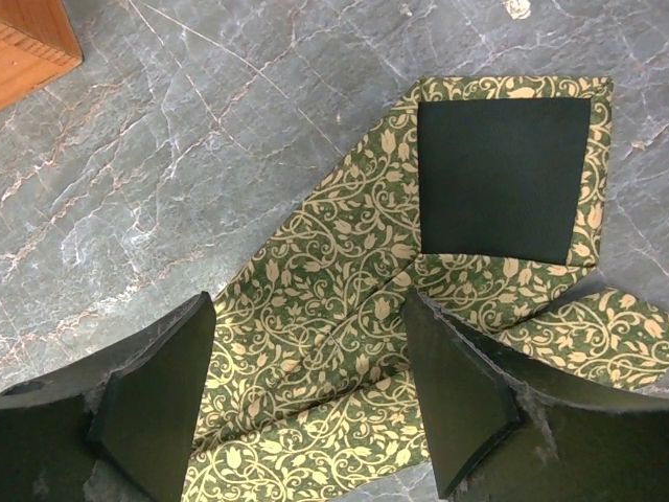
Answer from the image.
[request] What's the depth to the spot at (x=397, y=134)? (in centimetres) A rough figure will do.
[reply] 15 centimeters
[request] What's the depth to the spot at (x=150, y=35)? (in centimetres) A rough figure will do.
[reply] 16 centimeters
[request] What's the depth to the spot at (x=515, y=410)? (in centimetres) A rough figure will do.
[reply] 7 centimeters
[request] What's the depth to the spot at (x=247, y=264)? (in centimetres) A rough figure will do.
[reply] 16 centimeters
